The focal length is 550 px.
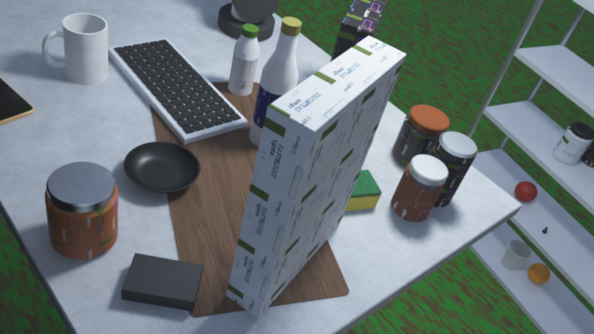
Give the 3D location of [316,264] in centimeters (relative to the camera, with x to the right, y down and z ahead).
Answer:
(2.8, 14.1, 79.8)

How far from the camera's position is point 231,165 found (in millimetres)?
917

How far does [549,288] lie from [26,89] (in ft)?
5.854

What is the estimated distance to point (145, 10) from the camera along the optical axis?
1.242m

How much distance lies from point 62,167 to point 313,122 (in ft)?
1.175

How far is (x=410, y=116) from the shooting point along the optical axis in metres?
0.974

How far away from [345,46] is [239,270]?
450 millimetres

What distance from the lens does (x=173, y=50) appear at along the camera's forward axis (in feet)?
3.632

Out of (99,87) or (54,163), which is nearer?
(54,163)

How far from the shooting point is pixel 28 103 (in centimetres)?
91.3

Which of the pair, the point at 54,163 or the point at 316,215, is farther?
the point at 54,163

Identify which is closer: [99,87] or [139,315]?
[139,315]

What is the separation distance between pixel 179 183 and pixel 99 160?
134 millimetres

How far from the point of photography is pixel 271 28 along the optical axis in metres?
1.246

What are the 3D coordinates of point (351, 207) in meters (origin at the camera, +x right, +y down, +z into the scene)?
(0.088, 0.066, 0.893)

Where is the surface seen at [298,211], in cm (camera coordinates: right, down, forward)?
(0.2, 4.9, 60.8)

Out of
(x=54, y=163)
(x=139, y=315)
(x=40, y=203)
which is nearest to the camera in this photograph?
(x=139, y=315)

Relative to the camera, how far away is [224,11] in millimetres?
1243

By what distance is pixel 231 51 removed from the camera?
46.82 inches

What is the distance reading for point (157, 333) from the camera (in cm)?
66.8

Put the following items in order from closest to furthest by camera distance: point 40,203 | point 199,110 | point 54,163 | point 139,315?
point 139,315 → point 40,203 → point 54,163 → point 199,110

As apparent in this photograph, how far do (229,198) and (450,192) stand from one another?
1.213 ft

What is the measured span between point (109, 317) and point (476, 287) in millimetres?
1518
